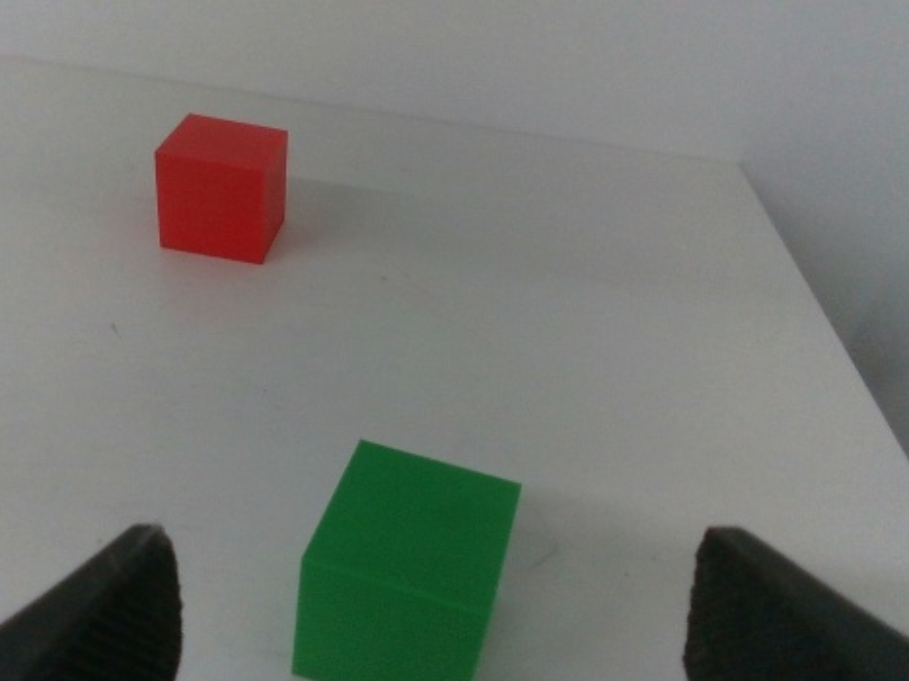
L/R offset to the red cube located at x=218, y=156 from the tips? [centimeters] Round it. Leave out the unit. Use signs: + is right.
-9
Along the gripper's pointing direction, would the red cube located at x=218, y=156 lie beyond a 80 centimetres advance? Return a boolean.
false
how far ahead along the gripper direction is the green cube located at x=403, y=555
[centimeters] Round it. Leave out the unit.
10
